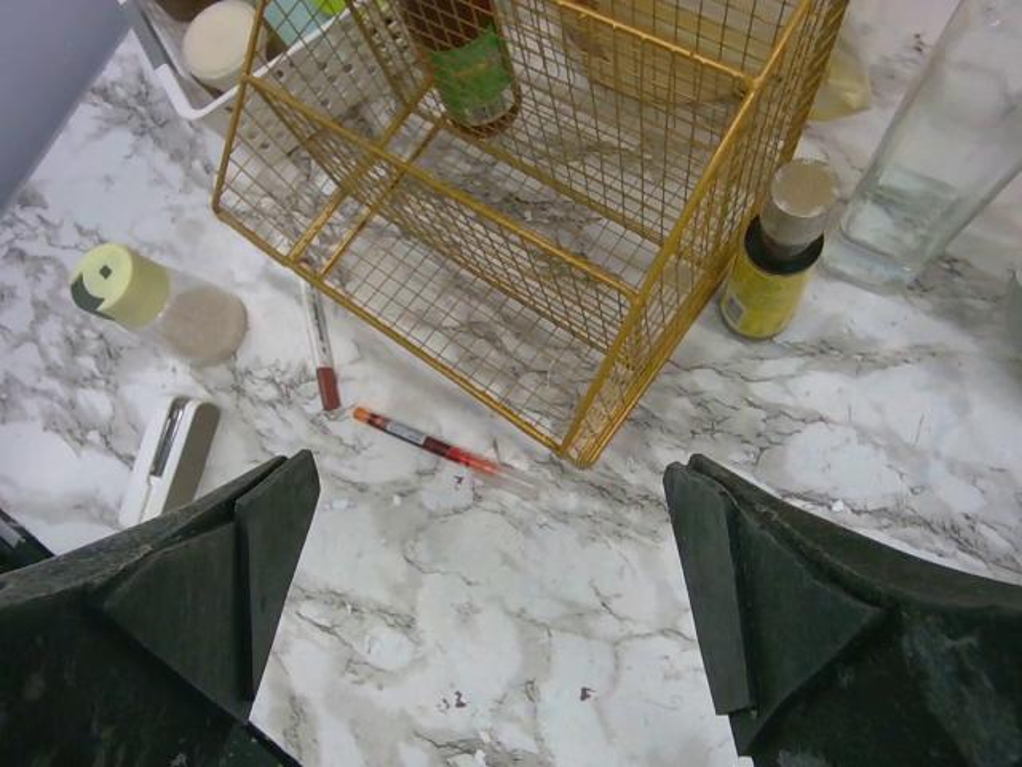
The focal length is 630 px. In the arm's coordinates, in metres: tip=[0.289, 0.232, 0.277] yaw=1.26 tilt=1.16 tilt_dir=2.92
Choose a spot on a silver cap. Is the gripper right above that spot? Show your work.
Silver cap: at (800, 203)
Spot straight below the gripper: (598, 530)
Gap right in the picture ≈ 0.105 m
Gap up in the picture ≈ 0.121 m
Picture right, in the arm's axes = (cos(yaw), sin(yaw)) = (cos(1.26), sin(1.26)) = (0.306, 0.952)
Picture up, in the arm's axes = (-sin(yaw), cos(yaw)) = (-0.952, 0.306)
Move = gap right × picture right + gap up × picture up = 0.105 × (0.306, 0.952) + 0.121 × (-0.952, 0.306) = (-0.083, 0.137) m
Goal = tip + move = (0.289, 0.232) + (-0.083, 0.137) = (0.206, 0.369) m
Length of the move = √((-0.083)² + 0.137²) = 0.160 m
Lined up (within 0.02 m)? 0.160 ≥ 0.02, so no
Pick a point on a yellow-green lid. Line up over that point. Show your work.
Yellow-green lid: at (118, 286)
Spot straight below the gripper: (598, 530)
Gap right in the picture ≈ -0.279 m
Gap up in the picture ≈ 0.150 m
Picture right, in the arm's axes = (cos(yaw), sin(yaw)) = (cos(1.26), sin(1.26)) = (0.306, 0.952)
Picture up, in the arm's axes = (-sin(yaw), cos(yaw)) = (-0.952, 0.306)
Move = gap right × picture right + gap up × picture up = -0.279 × (0.306, 0.952) + 0.150 × (-0.952, 0.306) = (-0.228, -0.220) m
Goal = tip + move = (0.289, 0.232) + (-0.228, -0.220) = (0.061, 0.012) m
Length of the move = √((-0.228)² + (-0.220)²) = 0.317 m
Lined up already (within 0.02 m)? 0.317 ≥ 0.02, so no
